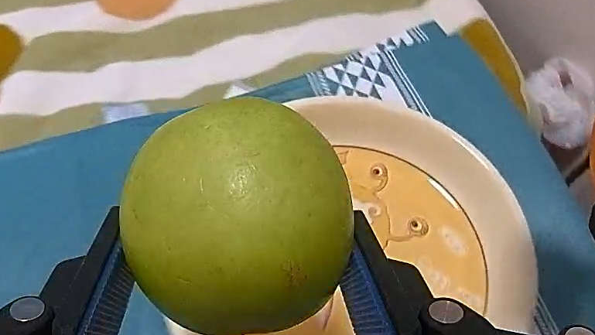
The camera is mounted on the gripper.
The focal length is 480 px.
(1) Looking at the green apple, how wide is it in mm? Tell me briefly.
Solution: About 47 millimeters.
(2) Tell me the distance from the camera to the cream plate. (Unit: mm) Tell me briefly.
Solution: 241 millimeters, roughly.
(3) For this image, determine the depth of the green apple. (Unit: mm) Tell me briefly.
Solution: 80 millimeters from the camera.
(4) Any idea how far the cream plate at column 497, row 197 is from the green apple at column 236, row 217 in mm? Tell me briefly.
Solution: Best guess: 223 millimeters.
